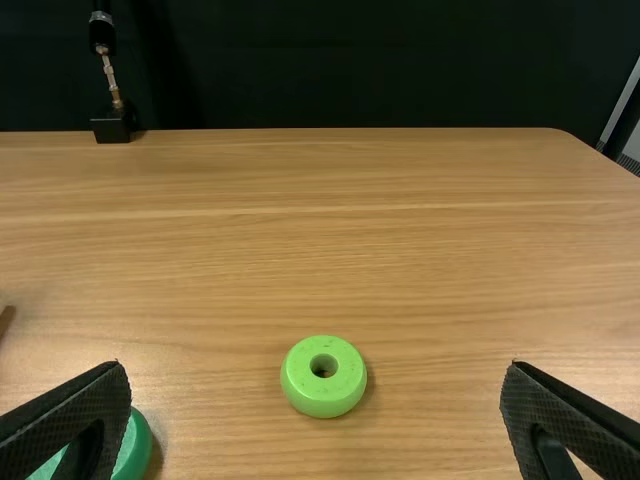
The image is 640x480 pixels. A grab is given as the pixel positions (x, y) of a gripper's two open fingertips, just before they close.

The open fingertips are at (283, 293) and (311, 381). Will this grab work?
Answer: No

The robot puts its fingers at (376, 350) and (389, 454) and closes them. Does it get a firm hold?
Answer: No

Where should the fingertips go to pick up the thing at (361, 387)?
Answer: [[265, 377], [381, 387]]

